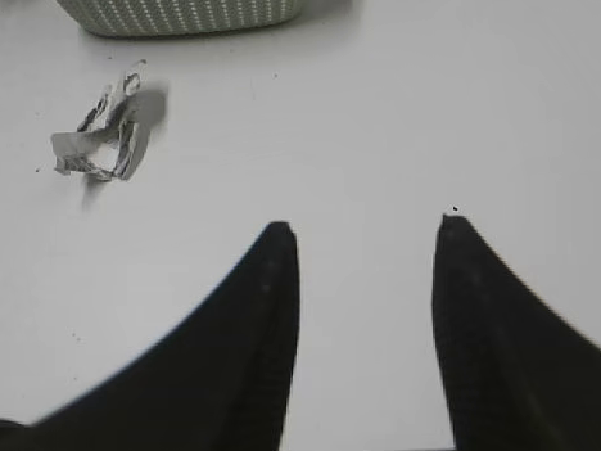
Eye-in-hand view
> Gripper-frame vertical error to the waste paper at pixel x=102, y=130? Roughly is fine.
9cm down
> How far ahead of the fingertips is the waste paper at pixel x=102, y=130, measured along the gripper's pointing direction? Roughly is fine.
27cm
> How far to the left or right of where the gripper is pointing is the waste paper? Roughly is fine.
16cm to the left
